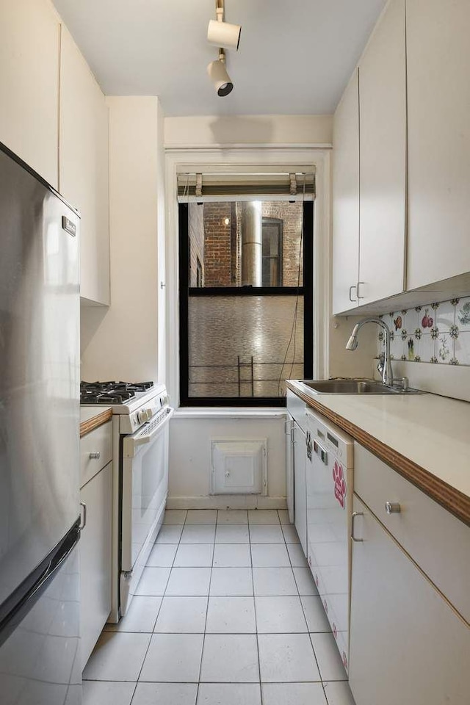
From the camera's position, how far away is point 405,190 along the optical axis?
1387 millimetres

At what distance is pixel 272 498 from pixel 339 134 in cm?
233

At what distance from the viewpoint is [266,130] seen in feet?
8.14

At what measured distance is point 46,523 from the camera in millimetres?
812

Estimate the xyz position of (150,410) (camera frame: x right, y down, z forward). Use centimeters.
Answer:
(-39, 27, 179)

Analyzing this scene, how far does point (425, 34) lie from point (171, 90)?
1.47 m

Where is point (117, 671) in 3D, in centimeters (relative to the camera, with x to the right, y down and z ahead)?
(-40, 109, 131)

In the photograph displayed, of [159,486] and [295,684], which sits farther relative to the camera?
[159,486]

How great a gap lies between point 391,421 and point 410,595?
0.50 meters

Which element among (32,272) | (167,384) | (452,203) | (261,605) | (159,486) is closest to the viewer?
(32,272)

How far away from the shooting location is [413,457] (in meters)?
0.78

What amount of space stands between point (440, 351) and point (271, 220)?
149 centimetres

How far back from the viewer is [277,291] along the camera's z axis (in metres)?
2.68

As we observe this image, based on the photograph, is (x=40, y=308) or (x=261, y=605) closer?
(x=40, y=308)

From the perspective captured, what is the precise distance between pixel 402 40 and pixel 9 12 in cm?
136

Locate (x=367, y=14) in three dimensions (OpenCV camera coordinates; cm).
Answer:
(58, -149, 168)

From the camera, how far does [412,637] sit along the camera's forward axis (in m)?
0.75

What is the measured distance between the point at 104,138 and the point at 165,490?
2128 mm

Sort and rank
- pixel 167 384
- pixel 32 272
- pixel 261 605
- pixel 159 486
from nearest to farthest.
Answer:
1. pixel 32 272
2. pixel 261 605
3. pixel 159 486
4. pixel 167 384

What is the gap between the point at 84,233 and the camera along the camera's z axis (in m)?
1.90

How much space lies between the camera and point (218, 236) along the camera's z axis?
106 inches

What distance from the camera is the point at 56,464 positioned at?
861 millimetres

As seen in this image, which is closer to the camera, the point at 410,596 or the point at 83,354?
the point at 410,596
